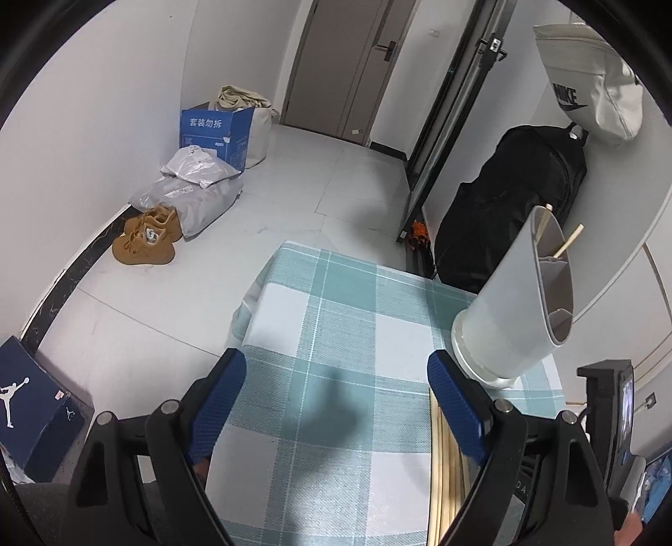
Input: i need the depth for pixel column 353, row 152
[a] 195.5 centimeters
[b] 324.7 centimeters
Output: [a] 195.5 centimeters
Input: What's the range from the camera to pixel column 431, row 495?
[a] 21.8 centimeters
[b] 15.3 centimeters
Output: [b] 15.3 centimeters
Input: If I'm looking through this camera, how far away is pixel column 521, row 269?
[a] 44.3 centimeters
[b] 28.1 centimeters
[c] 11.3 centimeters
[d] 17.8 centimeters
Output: [d] 17.8 centimeters
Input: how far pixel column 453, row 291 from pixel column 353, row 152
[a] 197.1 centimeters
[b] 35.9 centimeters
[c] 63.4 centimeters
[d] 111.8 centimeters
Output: [a] 197.1 centimeters
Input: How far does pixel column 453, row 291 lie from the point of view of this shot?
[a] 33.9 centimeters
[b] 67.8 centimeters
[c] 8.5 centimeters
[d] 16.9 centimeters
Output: [a] 33.9 centimeters
